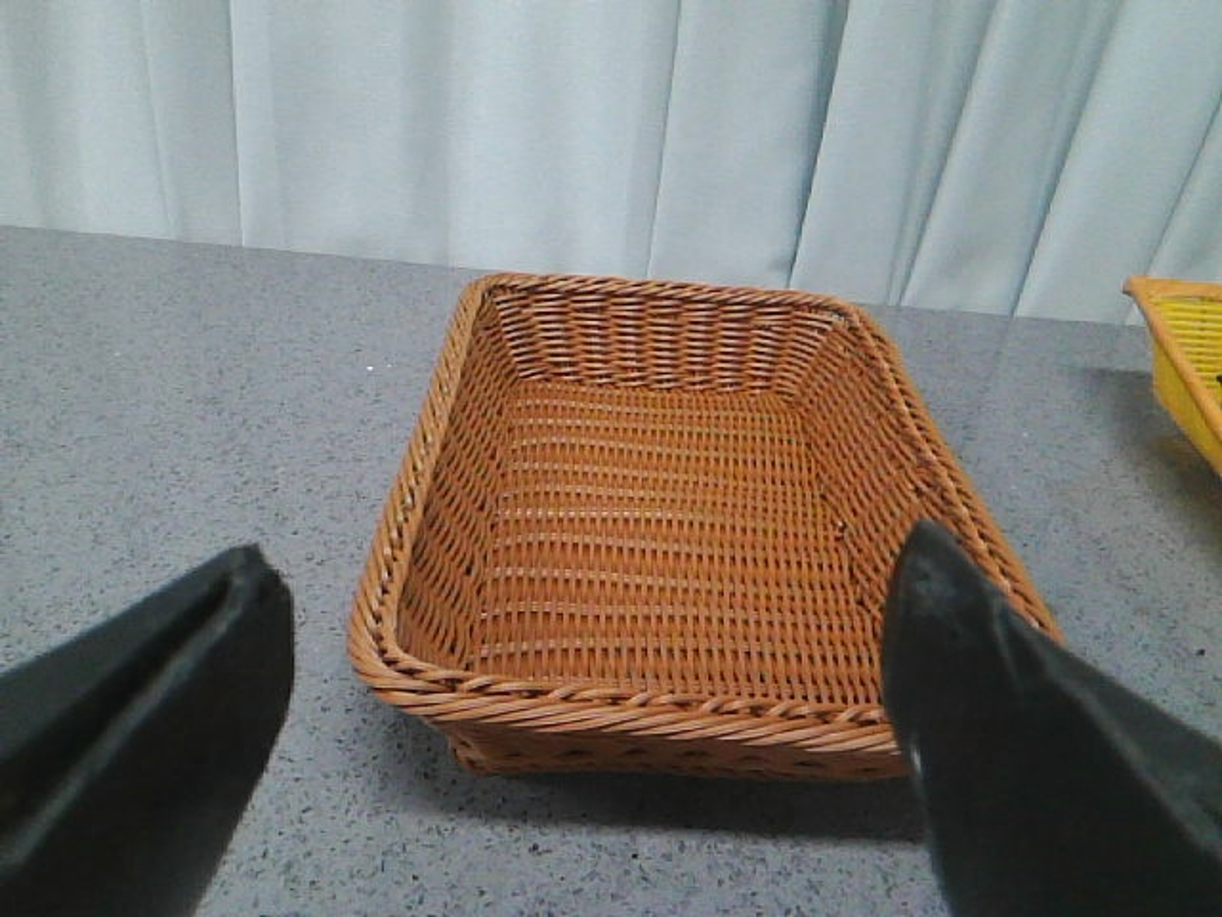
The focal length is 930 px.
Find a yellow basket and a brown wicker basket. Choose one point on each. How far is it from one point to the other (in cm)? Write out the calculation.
Yellow basket: pixel (1180, 310), depth ≈ 60.8 cm
Brown wicker basket: pixel (663, 486), depth ≈ 48.0 cm
Offset across the image ≈ 35.5 cm
Depth offset = 60.8 - 48.0 = 12.8 cm
Total distance = √(offset across the image² + depth offset²) = √(35.5² + 12.8²) = 37.7 cm
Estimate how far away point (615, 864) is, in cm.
30.8
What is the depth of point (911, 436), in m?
0.44
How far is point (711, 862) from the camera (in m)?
0.31
